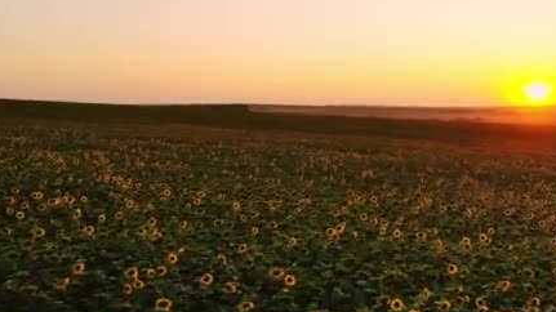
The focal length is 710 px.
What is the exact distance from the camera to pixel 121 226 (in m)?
14.4

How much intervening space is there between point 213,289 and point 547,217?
43.6 ft

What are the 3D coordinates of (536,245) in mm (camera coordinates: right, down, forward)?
(5830, 2028, 15983)

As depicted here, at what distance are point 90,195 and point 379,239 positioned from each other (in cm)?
713

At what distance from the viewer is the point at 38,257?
11.4 metres

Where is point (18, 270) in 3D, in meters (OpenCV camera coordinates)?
(-3.88, 1.71, 10.90)

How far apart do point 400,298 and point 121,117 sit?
6182cm

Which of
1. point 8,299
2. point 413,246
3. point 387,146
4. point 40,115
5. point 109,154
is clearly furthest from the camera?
point 40,115

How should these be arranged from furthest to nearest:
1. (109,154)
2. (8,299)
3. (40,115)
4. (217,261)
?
(40,115), (109,154), (217,261), (8,299)

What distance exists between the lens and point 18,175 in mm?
18157

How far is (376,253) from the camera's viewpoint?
545 inches

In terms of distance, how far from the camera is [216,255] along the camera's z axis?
12664 millimetres

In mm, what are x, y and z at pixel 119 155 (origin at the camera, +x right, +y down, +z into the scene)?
(-6009, -30, 27289)

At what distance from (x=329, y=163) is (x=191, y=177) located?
9.95 metres

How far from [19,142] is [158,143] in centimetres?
745

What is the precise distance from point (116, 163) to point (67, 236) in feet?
38.3

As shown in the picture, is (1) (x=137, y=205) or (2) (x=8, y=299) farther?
(1) (x=137, y=205)

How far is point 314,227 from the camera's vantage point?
15850 millimetres

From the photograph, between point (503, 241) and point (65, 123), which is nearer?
point (503, 241)

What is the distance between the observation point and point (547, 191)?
91.3 feet

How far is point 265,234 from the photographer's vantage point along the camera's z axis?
1483 cm

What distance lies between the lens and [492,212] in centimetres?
2060

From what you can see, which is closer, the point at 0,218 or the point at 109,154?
the point at 0,218
